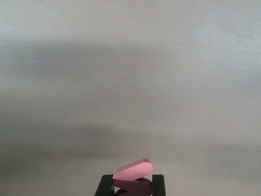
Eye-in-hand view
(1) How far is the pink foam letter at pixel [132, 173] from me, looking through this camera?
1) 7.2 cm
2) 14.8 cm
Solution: 2
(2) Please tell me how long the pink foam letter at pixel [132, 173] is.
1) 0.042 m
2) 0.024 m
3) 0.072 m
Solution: 2
